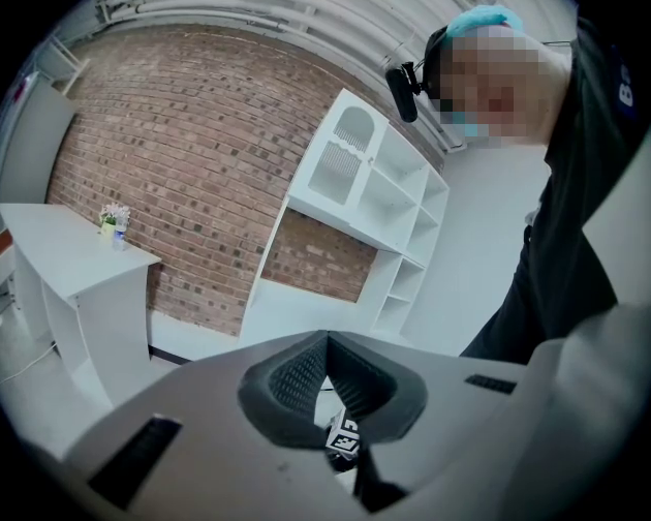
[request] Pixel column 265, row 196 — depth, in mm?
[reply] 799 millimeters.
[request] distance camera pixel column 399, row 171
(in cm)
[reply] 97.2 centimeters.
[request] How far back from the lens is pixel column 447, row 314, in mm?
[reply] 950 millimeters.
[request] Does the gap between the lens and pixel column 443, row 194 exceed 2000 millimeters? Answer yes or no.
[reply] No.
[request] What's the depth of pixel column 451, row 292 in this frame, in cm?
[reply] 98.1 centimeters.
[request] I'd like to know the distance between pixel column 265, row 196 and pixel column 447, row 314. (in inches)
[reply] 57.7 inches.
